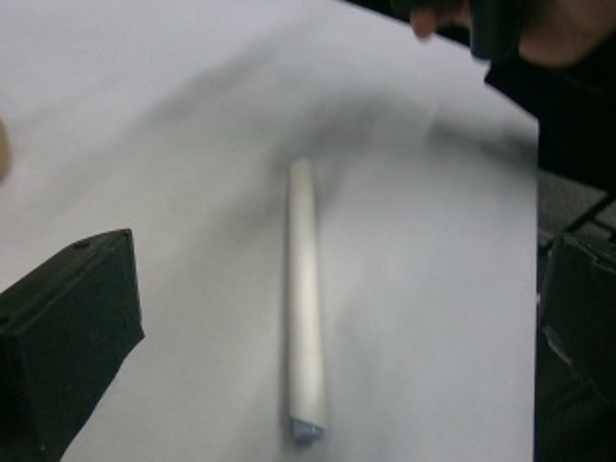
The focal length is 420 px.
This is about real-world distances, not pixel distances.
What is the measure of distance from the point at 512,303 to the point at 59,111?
0.26 m

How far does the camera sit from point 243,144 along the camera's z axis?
0.25 metres

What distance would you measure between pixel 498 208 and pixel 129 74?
0.811 feet

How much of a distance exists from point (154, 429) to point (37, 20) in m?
0.30

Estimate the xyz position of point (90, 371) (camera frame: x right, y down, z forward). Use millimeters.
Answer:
(-38, 25, 72)

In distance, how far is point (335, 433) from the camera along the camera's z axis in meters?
0.15

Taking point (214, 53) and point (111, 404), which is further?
point (214, 53)

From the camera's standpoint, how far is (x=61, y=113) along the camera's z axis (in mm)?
231

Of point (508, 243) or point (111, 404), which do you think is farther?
point (508, 243)

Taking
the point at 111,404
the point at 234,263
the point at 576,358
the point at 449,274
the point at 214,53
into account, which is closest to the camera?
the point at 576,358

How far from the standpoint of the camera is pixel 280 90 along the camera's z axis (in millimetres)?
294

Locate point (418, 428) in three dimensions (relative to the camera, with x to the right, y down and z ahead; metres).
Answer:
(0.041, 0.074, 0.158)

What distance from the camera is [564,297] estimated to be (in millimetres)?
83

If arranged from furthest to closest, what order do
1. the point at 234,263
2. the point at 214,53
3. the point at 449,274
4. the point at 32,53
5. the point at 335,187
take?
the point at 214,53 → the point at 32,53 → the point at 335,187 → the point at 449,274 → the point at 234,263

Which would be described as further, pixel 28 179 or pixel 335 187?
pixel 335 187

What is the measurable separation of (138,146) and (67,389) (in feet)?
0.60

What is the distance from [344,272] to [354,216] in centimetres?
3.9

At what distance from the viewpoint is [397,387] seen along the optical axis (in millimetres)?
167

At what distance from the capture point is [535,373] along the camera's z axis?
18.6cm

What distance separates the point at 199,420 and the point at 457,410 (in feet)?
0.33

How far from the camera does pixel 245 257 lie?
0.19m

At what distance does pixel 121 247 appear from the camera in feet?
0.27

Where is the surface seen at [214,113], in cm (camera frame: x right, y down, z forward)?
(-5.8, -7.3, 26.1)
